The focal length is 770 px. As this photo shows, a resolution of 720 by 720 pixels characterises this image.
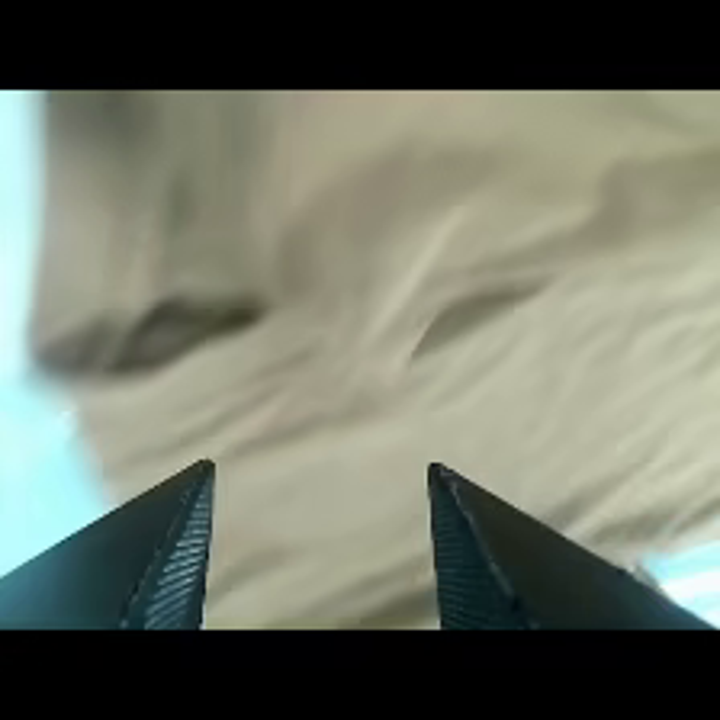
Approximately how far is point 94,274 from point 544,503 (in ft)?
0.771

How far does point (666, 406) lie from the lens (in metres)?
0.335

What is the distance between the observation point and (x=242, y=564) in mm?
288

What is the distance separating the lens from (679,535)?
0.422 metres

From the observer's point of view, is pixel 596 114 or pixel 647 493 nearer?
pixel 596 114

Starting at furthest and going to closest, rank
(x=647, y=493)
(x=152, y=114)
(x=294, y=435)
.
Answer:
1. (x=647, y=493)
2. (x=294, y=435)
3. (x=152, y=114)

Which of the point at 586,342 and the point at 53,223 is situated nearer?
the point at 53,223

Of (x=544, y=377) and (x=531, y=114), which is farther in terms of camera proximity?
(x=544, y=377)

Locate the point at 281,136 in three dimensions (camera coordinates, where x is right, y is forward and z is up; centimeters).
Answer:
(-1.3, 18.4, 5.6)

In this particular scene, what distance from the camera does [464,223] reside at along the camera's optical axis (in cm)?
22.4

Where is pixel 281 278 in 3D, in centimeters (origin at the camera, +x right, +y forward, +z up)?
(-1.5, 21.2, 2.6)

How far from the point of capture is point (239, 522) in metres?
0.272

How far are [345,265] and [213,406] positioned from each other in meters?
0.059

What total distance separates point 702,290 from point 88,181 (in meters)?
0.227

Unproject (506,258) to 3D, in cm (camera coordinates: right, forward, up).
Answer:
(5.3, 24.0, 3.5)

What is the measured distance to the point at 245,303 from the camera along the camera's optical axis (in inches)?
8.39

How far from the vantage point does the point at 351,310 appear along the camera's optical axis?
23.0 centimetres

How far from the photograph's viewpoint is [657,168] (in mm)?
240

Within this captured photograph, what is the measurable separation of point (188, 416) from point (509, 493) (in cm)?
16.0

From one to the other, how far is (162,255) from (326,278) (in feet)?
0.155

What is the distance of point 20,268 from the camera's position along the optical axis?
18.3 cm

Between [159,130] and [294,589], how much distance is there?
0.657 feet

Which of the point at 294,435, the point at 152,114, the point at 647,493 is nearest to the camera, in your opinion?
the point at 152,114
